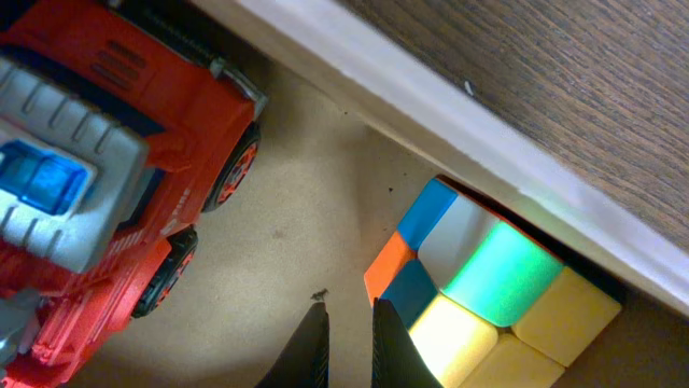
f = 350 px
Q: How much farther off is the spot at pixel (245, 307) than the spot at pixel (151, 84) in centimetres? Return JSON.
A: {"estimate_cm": 6.5}
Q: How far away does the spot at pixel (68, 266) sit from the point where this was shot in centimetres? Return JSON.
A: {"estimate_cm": 6.7}
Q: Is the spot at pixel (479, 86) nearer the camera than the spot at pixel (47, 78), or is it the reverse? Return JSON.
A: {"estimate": "spot at pixel (47, 78)"}
